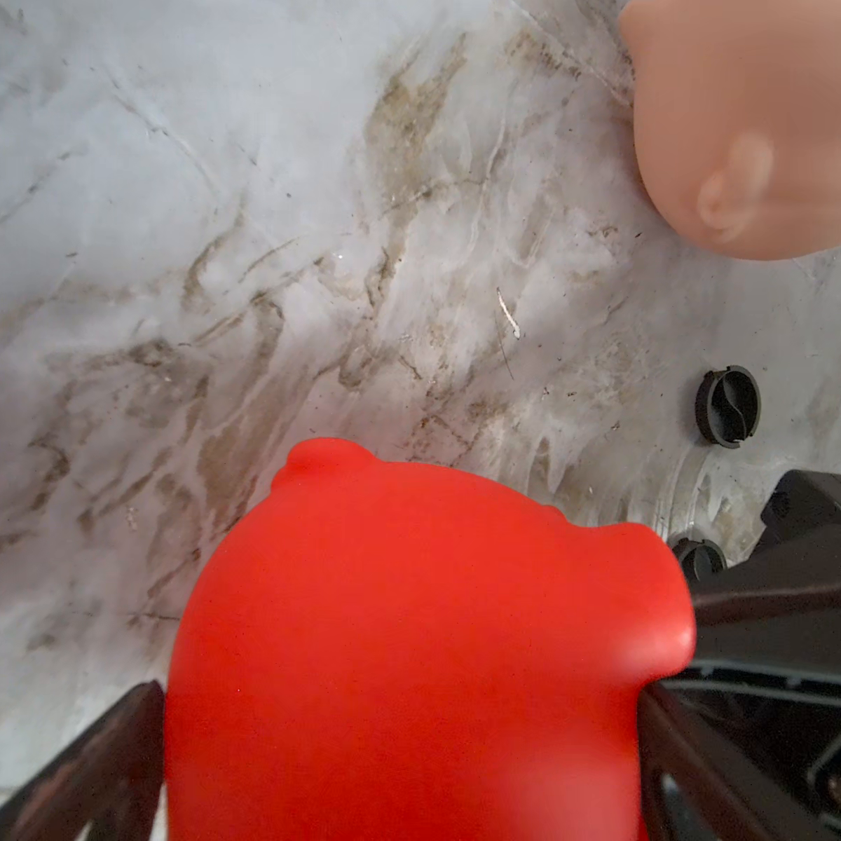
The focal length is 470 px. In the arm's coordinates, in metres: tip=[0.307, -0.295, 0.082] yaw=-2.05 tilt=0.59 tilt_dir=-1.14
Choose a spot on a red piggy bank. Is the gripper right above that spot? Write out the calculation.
Red piggy bank: pixel (425, 640)
Going straight down, the gripper lands at: (400, 704)
Gap right in the image ≈ -0.003 m
Gap up in the image ≈ 0.020 m
Image right, in the arm's axes = (cos(yaw), sin(yaw)) = (cos(-2.05), sin(-2.05)) = (-0.461, -0.887)
Image up, in the arm's axes = (-sin(yaw), cos(yaw)) = (0.887, -0.461)
Move = gap right × image right + gap up × image up = -0.003 × (-0.461, -0.887) + 0.020 × (0.887, -0.461) = (0.019, -0.007) m
Target = tip + move = (0.307, -0.295) + (0.019, -0.007) = (0.326, -0.302) m
Length of the move = √(0.019² + (-0.007)²) = 0.02025 m
Lined up (within 0.02 m)? 0.02025 ≥ 0.02, so no
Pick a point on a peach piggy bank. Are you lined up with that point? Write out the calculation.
Peach piggy bank: pixel (812, 112)
Going straight down, the gripper lands at: (400, 704)
Gap right in the image ≈ 0.120 m
Gap up in the image ≈ 0.133 m
Image right, in the arm's axes = (cos(yaw), sin(yaw)) = (cos(-2.05), sin(-2.05)) = (-0.461, -0.887)
Image up, in the arm's axes = (-sin(yaw), cos(yaw)) = (0.887, -0.461)
Move = gap right × image right + gap up × image up = 0.120 × (-0.461, -0.887) + 0.133 × (0.887, -0.461) = (0.063, -0.168) m
Target = tip + move = (0.307, -0.295) + (0.063, -0.168) = (0.370, -0.463) m
Length of the move = √(0.063² + (-0.168)²) = 0.179 m
Lined up (within 0.02 m)? 0.179 ≥ 0.02, so no
